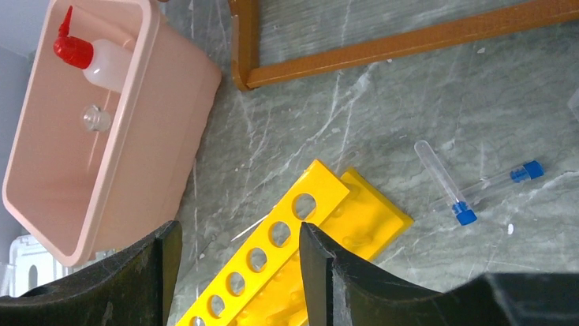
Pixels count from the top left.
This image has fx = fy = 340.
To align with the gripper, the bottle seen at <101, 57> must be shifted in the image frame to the right.
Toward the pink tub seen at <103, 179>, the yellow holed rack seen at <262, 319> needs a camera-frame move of 6.2 inches to the left, 6.0 inches up and 1.5 inches back.
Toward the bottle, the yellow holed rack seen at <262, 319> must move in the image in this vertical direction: up.
